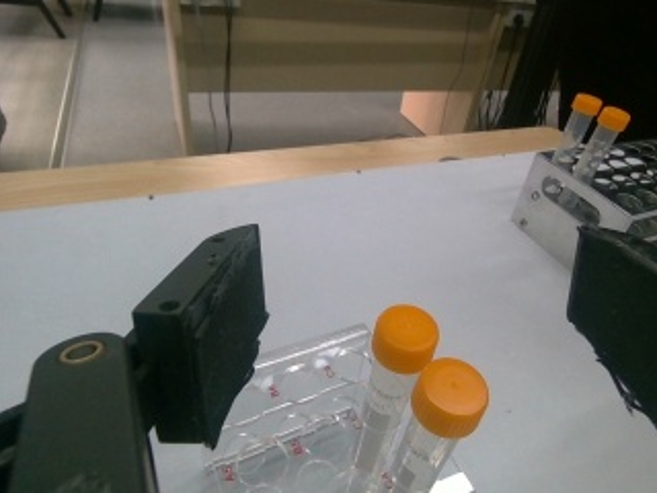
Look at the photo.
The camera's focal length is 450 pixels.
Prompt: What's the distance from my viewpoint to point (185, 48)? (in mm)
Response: around 1424 mm

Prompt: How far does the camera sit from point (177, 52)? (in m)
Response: around 1.428 m

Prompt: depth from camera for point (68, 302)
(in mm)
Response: around 299 mm

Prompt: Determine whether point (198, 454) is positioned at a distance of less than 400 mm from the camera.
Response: yes

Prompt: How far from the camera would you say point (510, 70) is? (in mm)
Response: around 1729 mm

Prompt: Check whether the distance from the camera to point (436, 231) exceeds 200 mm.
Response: yes

